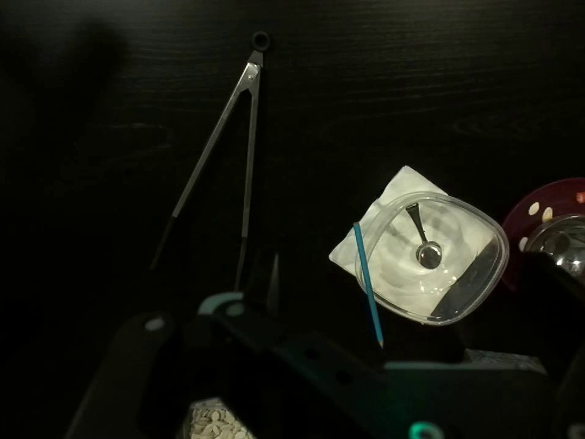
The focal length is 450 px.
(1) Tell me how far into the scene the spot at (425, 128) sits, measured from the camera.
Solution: 54.8 centimetres
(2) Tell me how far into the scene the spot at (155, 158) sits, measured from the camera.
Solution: 57.4 centimetres
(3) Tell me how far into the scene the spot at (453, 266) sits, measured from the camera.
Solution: 61.2 centimetres
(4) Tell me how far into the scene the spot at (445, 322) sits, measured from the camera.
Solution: 60.4 centimetres
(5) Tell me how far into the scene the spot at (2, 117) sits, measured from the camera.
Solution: 56.4 centimetres
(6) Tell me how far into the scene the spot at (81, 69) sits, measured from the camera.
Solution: 53.9 centimetres
